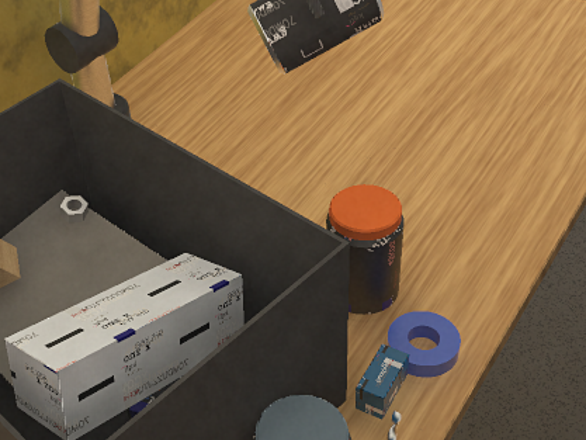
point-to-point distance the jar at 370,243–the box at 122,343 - 29.2 cm
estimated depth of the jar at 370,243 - 85.8 cm
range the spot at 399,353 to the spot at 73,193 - 42.4 cm
